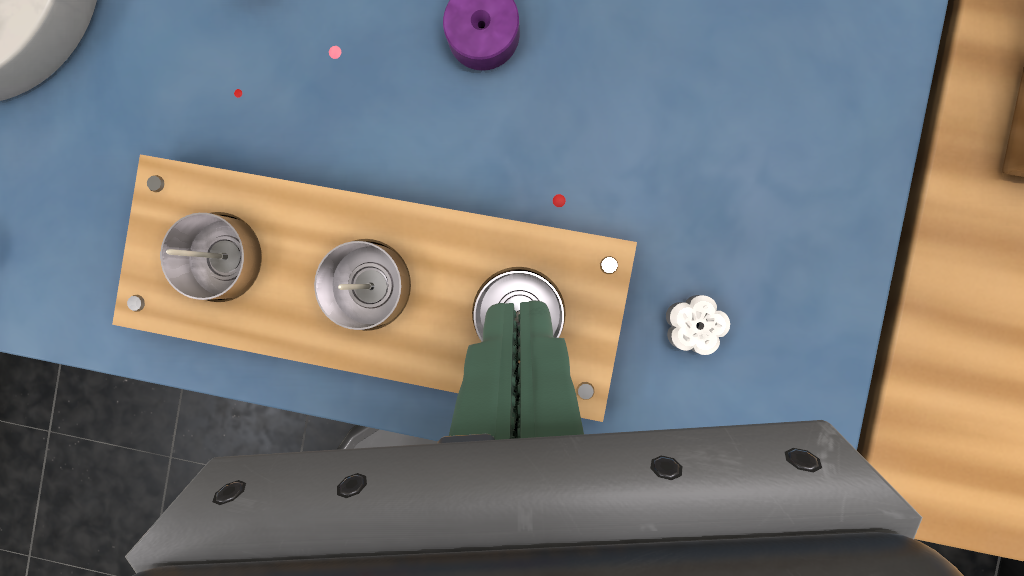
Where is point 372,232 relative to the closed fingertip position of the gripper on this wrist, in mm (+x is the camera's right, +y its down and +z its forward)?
(-65, -39, 26)

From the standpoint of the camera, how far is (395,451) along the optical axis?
7.5cm

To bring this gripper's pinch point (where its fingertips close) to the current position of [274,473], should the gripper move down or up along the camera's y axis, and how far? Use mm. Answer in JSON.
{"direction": "down", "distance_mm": 18}

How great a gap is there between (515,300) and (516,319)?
0.103 feet

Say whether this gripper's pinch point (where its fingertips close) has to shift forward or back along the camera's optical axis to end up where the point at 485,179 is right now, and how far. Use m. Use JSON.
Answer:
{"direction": "forward", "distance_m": 0.038}

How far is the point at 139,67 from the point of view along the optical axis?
0.688 ft

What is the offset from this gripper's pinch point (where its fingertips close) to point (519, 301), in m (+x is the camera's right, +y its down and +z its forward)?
(0.000, -0.008, 0.020)

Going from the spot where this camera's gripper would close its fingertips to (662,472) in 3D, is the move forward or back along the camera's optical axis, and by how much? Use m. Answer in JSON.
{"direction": "back", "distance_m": 0.098}

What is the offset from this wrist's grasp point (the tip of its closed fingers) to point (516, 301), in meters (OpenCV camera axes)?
(-0.001, -0.008, 0.020)

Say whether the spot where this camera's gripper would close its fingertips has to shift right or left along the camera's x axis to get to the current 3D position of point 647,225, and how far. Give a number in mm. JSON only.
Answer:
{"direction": "right", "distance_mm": 61}

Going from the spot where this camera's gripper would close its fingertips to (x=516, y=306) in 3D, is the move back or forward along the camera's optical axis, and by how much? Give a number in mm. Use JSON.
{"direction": "forward", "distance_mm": 20}

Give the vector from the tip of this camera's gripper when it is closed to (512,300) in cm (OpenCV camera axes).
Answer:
(-0.3, -0.9, 2.0)

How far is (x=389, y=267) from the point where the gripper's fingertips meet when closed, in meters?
0.071

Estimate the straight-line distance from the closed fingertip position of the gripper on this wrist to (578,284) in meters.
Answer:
0.037

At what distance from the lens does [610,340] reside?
184mm

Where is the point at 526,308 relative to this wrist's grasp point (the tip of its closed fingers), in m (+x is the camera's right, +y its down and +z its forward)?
(0.002, -0.007, -0.010)

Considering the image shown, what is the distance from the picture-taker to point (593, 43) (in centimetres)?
19.8

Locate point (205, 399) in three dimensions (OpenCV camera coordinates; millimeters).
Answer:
(-760, 276, 1045)
